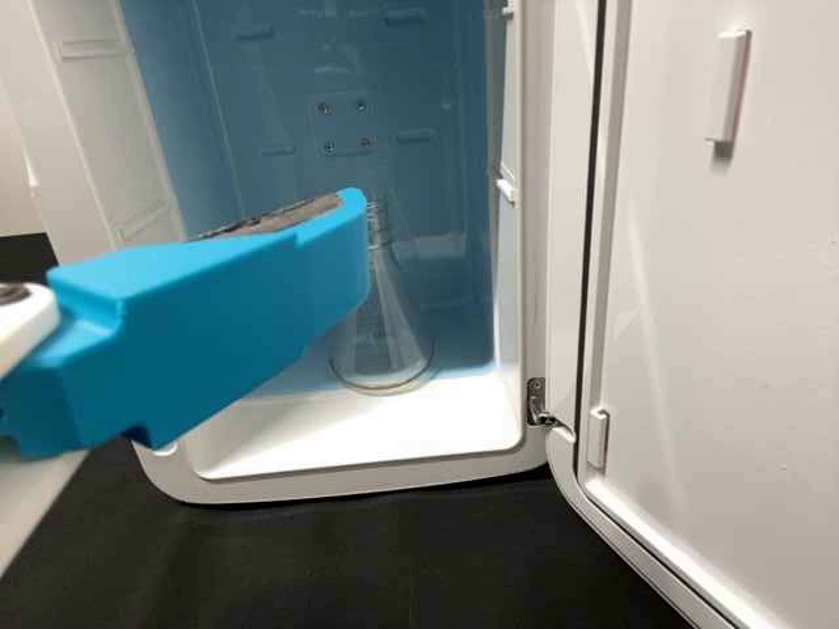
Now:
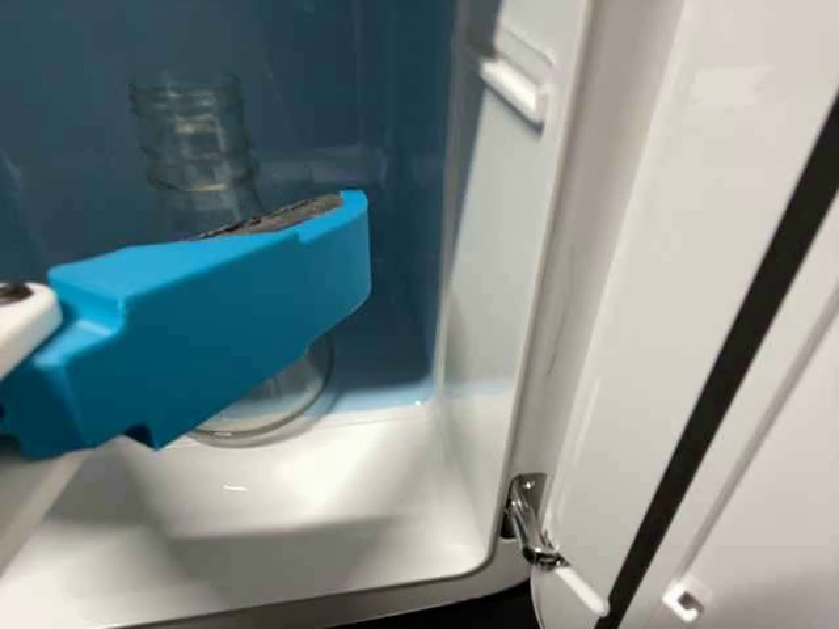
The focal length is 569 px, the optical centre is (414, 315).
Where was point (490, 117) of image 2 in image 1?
[502, 205]
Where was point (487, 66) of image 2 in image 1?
[499, 182]
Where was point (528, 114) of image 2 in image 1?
[510, 199]
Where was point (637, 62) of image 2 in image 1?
[542, 178]
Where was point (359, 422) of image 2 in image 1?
[449, 384]
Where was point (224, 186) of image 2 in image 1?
[377, 247]
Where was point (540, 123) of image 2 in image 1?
[513, 201]
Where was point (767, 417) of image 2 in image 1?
[602, 305]
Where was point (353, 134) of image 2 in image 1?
[441, 221]
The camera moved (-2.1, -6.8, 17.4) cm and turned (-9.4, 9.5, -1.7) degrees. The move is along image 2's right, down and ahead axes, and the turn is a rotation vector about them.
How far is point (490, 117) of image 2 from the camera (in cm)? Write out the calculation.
In image 1: (502, 205)
Lens distortion: small
Without the rotation = (502, 205) rotated by (9.4, -9.5, 1.7) degrees = (413, 107)
Parallax in x = 413 − 490 = -77 px
Pixels from centre = 413 − 414 = -1 px
Depth = (focal length × move right − pixels from centre × move ahead) ÷ parallax = (569 × (-2.1) − (-1) × 17.4) ÷ (-77) = (-1194.9 − (-17.4)) ÷ (-77) = -1177.5 ÷ (-77) = 15.3 cm
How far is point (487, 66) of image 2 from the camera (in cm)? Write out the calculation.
In image 1: (499, 182)
Lens distortion: small
Without the rotation = (499, 182) rotated by (9.4, -9.5, 1.7) degrees = (411, 82)
Parallax in x = 411 − 487 = -76 px
Pixels from centre = 411 − 414 = -3 px
Depth = (focal length × move right − pixels from centre × move ahead) ÷ parallax = (569 × (-2.1) − (-3) × 17.4) ÷ (-76) = (-1194.9 − (-52.2)) ÷ (-76) = -1142.7 ÷ (-76) = 15.0 cm
